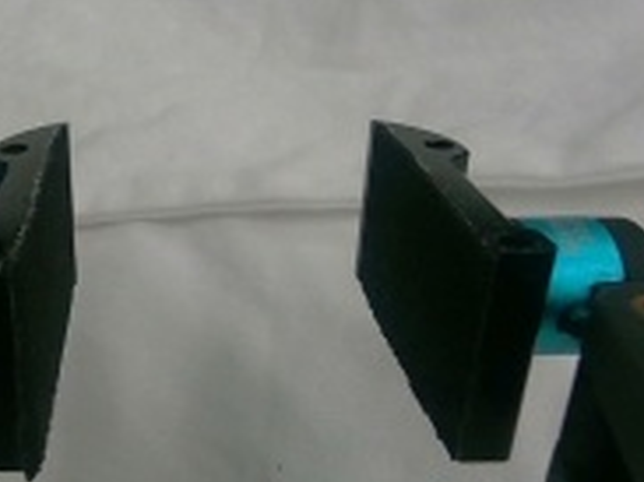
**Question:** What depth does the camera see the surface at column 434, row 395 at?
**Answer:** 9.7 centimetres

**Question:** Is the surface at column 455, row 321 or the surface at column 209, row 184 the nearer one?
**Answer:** the surface at column 455, row 321

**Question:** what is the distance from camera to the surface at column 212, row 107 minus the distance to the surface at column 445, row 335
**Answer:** 8.3 centimetres

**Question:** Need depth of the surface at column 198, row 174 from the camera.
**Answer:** 16.5 centimetres

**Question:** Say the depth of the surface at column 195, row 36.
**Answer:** 19.0 centimetres

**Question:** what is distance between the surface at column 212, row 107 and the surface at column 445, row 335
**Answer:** 10.1 centimetres

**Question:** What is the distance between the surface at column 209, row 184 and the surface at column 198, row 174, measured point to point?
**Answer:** 0.4 centimetres

